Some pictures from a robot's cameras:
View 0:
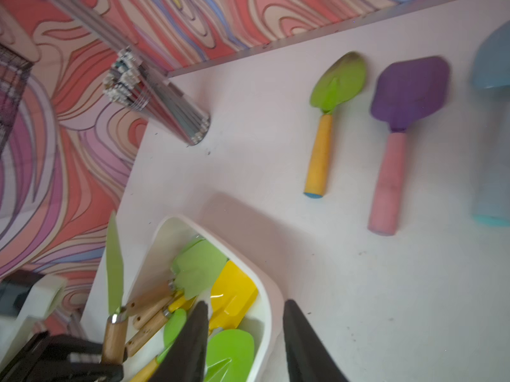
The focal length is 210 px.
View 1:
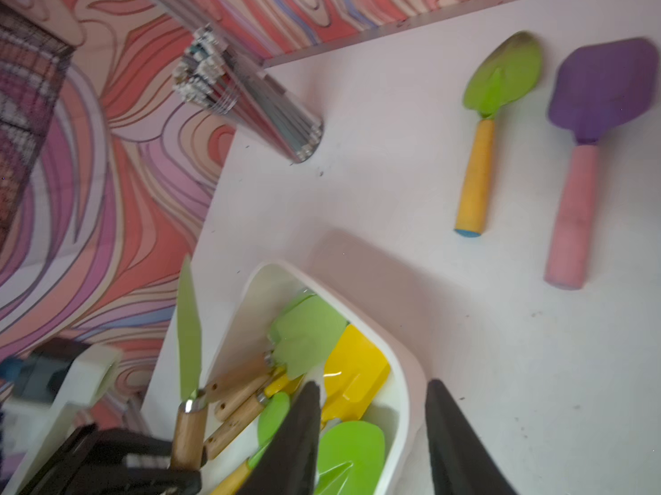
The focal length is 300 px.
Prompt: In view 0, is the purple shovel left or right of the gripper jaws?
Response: Right.

